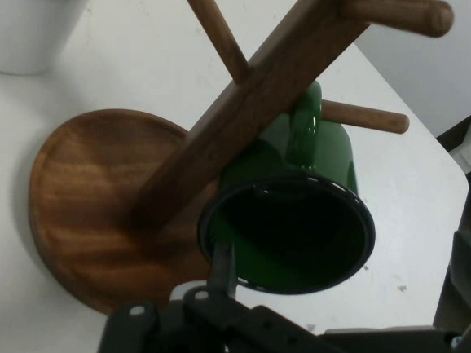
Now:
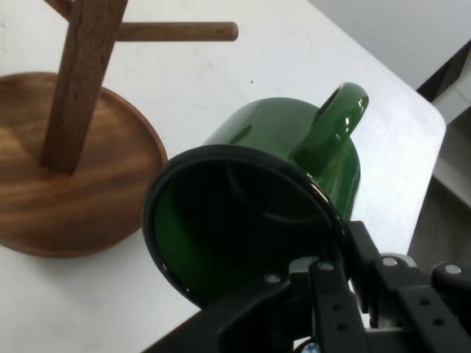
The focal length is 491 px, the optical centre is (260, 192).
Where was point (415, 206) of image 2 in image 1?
[442, 257]
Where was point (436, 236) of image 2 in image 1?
hidden
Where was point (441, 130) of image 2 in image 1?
[464, 186]
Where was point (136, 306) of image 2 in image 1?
hidden
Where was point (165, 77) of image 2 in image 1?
hidden
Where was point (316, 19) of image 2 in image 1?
[361, 61]
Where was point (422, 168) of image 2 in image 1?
[447, 220]
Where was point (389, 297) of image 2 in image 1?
on the gripper
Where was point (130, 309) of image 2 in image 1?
hidden
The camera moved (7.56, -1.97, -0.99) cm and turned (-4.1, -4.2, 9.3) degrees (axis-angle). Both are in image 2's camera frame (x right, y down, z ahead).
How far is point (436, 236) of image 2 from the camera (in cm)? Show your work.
In image 1: hidden, so can't triangulate
Depth ≈ 159.2 cm
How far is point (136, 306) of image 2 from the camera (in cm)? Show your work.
In image 1: hidden, so can't triangulate
Depth ≈ 33.9 cm
